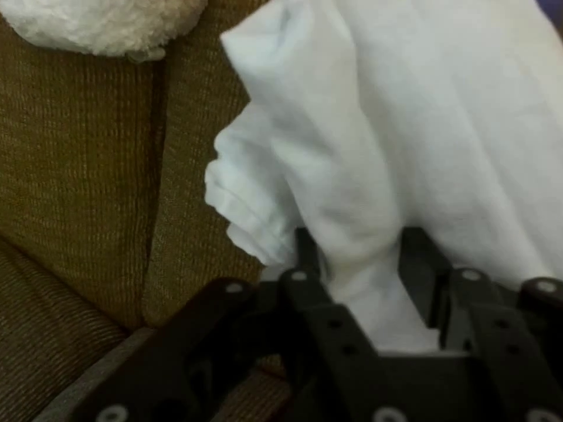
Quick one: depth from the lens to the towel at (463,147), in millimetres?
It's about 129 millimetres away.

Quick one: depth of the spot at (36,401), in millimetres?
It's about 265 millimetres away.

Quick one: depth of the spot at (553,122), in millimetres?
It's about 123 millimetres away.

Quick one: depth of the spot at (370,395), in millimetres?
It's about 73 millimetres away.

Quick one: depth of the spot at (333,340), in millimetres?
It's about 91 millimetres away.

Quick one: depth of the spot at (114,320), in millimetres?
It's about 336 millimetres away.

